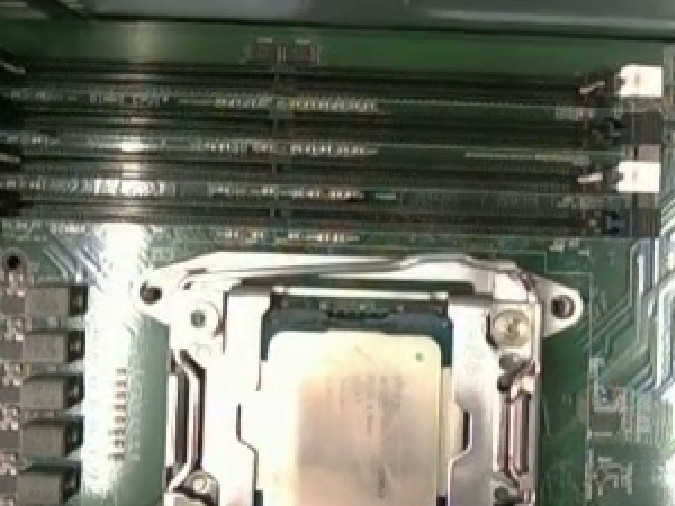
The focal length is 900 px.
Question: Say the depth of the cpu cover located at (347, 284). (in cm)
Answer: 20.3

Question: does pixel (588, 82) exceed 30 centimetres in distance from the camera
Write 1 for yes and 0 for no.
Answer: 0

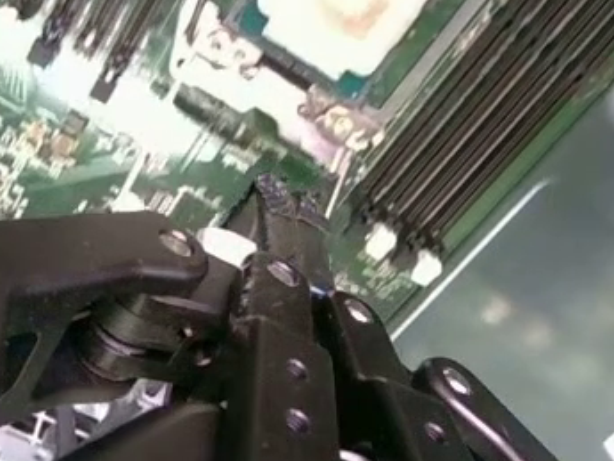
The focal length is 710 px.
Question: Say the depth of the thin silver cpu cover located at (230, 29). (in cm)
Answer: 21.4

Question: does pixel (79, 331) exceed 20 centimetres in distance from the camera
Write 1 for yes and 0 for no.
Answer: 0

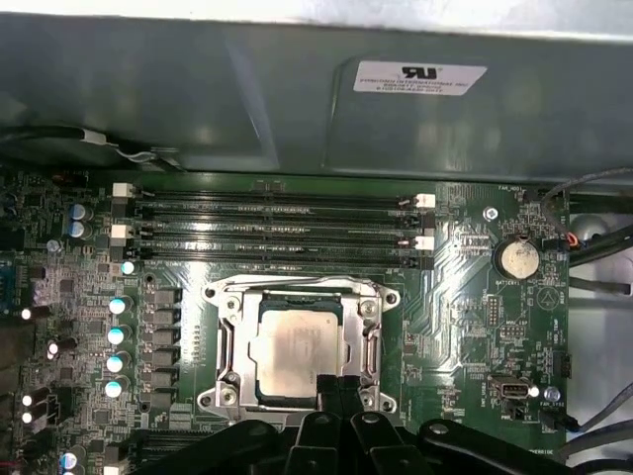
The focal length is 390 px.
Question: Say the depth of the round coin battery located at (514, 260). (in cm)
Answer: 20.2

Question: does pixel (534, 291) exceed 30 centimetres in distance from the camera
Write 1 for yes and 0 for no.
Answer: 0

